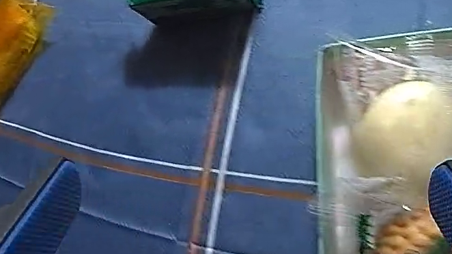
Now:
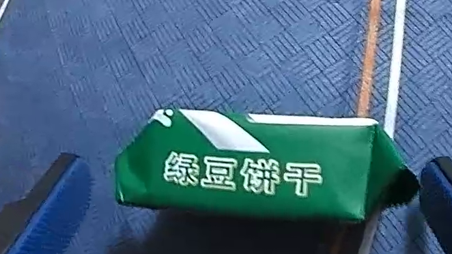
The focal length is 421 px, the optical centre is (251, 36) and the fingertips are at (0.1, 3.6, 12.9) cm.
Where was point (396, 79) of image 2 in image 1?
out of view
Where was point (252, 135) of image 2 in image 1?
out of view
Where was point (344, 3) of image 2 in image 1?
out of view
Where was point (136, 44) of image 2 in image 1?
out of view
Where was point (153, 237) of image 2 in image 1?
[148, 45]
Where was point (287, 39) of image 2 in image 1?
out of view
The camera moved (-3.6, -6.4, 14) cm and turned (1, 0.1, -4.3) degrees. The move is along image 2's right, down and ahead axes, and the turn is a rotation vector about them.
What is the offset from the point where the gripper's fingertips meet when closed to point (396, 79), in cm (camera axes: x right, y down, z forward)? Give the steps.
Match in image 1: out of view, so can't triangulate
Estimated depth ~ 13.9 cm
Right of the camera ~ 5.0 cm
Down from the camera ~ 1.5 cm
Offset = (right, down, depth) - fingertips = (5.0, 1.5, 13.9) - (0.1, 3.6, 12.9) = (4.9, -2.1, 1.0) cm
Between the fingers? no
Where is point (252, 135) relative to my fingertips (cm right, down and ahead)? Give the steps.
Match in image 1: out of view, so can't triangulate
Estimated depth ~ 10.0 cm
Right of the camera = (x - centre x) * depth / focal length = (252 - 251) * 10.0 / 421 = 0.0 cm
Down from the camera = (y - centre y) * depth / focal length = (135 - 36) * 10.0 / 421 = 2.4 cm
Offset = (right, down, depth) - fingertips = (0.0, 2.4, 10.0) - (0.1, 3.6, 12.9) = (-0.1, -1.2, -2.9) cm
Between the fingers? no
